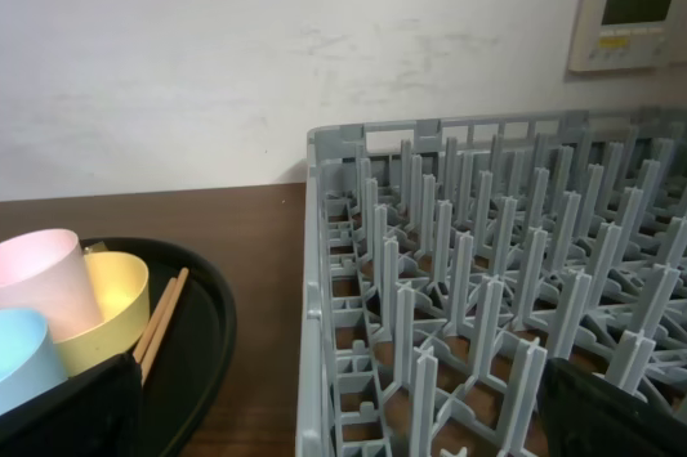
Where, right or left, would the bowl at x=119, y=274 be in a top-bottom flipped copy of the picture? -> Left
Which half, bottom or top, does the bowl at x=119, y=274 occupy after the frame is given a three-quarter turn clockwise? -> Bottom
